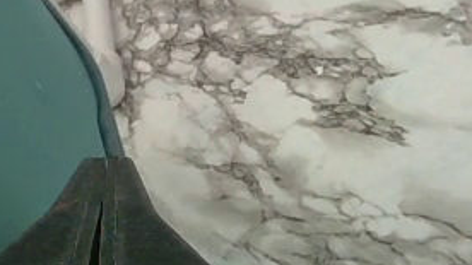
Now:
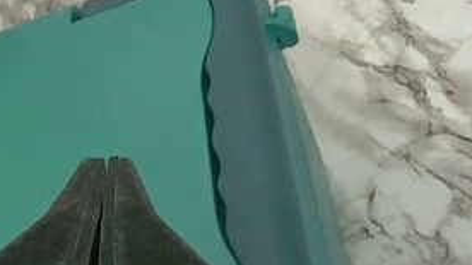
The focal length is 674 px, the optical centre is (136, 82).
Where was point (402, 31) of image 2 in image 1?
[235, 130]
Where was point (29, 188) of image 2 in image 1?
out of view
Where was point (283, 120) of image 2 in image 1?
hidden
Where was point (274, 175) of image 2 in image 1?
out of view
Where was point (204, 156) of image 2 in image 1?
out of view
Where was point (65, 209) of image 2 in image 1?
on the gripper
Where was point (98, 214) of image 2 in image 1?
on the gripper
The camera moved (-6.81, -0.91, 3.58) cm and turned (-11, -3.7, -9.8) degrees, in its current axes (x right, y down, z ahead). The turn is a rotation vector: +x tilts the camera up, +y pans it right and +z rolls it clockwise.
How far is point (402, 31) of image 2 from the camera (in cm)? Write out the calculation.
Same point in image 1: (235, 130)
Lens distortion: small
Corrected for the turn = (235, 130) rotated by (11, 3.7, 9.8) degrees = (282, 21)
Disparity in x = 282 - 402 = -120 px
Pixels from centre = 282 - 136 = 146 px
Depth = (focal length × move right - pixels from centre × move ahead) / disparity = (674 × (-6.81) - 146 × 3.58) / (-120) = (-4589.94 - 522.68) / (-120) = -5112.62 / (-120) = 42.6 cm
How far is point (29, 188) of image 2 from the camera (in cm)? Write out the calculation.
Same point in image 1: out of view, so can't triangulate
Depth ≈ 25.1 cm
